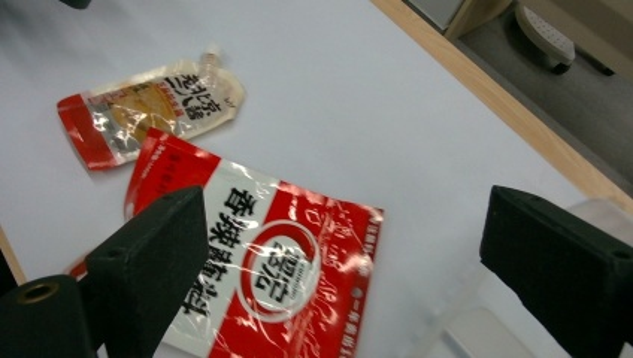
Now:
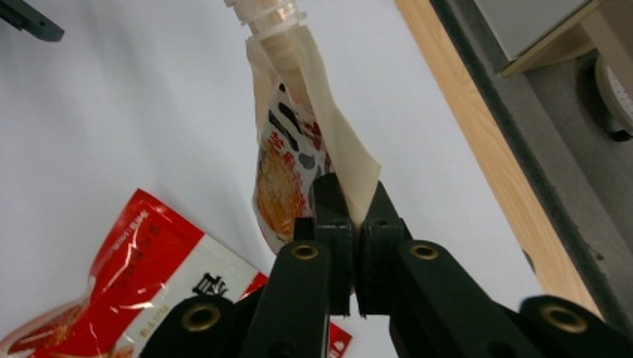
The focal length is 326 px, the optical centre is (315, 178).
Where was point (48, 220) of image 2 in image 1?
[71, 176]
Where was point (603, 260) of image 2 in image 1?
hidden
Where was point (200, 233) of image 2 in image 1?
[217, 158]
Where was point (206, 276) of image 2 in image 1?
[234, 191]
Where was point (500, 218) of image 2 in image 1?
[478, 102]
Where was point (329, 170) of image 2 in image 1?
moved
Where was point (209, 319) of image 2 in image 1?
on the gripper
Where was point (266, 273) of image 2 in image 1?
[288, 181]
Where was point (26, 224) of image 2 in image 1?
[51, 183]
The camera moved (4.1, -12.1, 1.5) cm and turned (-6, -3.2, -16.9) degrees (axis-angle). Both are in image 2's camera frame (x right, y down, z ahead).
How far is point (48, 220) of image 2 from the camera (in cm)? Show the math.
Match in image 1: (71, 176)
Lens distortion: small
Corrected for the turn = (71, 176) rotated by (6, 3.2, 16.9) degrees = (110, 76)
Disparity in y = 76 - 220 = -144 px
Pixels from centre = 76 - 178 = -102 px
Depth = (focal length · move down - pixels from centre · move ahead) / disparity = (326 · (-12.1) - (-102) · 1.5) / (-144) = (-3944.6 - (-153)) / (-144) = -3791.6 / (-144) = 26.3 cm
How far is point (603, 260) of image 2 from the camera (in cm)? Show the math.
Match in image 1: hidden, so can't triangulate
Depth ≈ 121.9 cm
